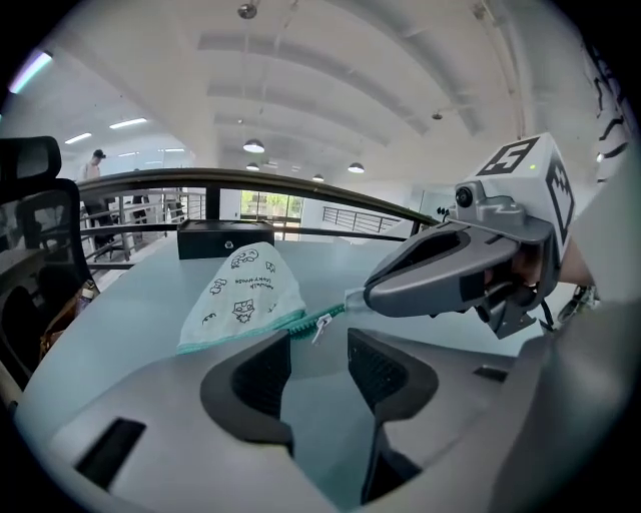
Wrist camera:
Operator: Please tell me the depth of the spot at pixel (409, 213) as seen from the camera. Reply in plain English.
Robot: The spot at pixel (409, 213) sits 40.0 inches from the camera.
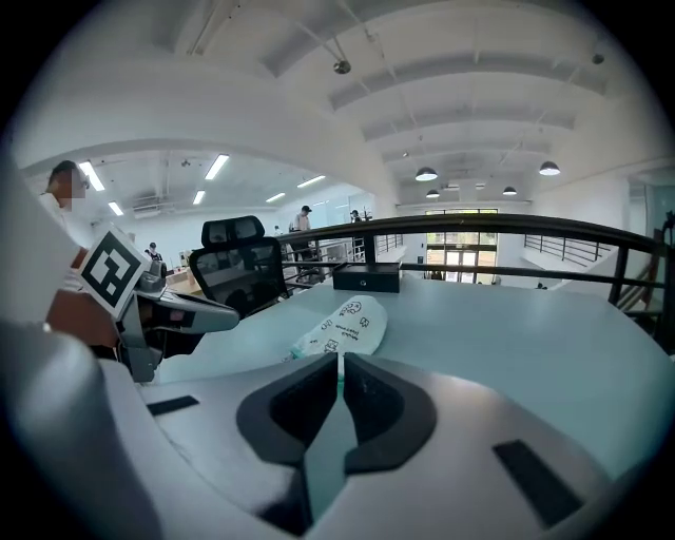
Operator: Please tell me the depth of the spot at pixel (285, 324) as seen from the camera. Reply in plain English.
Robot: The spot at pixel (285, 324) sits 15.9 inches from the camera.
